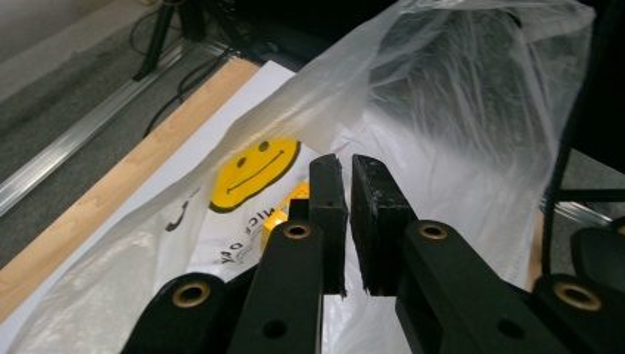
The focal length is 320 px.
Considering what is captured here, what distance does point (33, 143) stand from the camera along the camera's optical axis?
45.91 inches

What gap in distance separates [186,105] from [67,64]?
4.156 ft

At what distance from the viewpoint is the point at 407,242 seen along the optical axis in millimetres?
73

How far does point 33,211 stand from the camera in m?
1.048

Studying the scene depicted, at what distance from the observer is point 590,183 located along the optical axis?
132.4 centimetres

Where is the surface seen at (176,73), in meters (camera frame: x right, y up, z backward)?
(-0.616, 0.471, -1.439)

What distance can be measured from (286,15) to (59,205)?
3.354 ft

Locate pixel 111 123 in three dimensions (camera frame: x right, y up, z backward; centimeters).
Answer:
(-79.8, 21.5, -126.0)

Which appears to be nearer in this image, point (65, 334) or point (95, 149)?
point (65, 334)

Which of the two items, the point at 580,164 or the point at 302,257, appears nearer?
the point at 302,257

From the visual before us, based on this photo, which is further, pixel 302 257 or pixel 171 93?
pixel 171 93

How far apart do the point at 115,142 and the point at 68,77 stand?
413mm

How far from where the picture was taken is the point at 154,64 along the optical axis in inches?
54.50

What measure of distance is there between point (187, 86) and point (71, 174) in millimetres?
574

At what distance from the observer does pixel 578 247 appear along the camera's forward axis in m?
0.424

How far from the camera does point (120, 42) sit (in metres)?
1.484

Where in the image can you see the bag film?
(456, 111)

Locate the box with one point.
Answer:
(285,214)

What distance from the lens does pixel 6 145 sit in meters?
1.147
